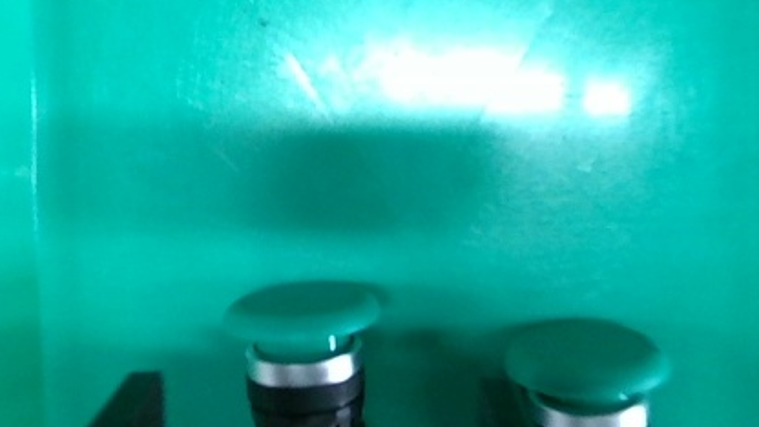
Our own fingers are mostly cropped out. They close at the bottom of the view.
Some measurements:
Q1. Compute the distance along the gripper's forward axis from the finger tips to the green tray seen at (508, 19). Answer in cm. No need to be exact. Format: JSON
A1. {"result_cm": 4}

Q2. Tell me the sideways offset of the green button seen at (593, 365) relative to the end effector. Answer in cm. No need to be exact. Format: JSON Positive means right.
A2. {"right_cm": 7}

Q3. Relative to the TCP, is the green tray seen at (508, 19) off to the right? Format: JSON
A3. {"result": true}

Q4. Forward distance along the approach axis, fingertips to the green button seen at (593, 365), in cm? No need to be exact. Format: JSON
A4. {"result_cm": 1}

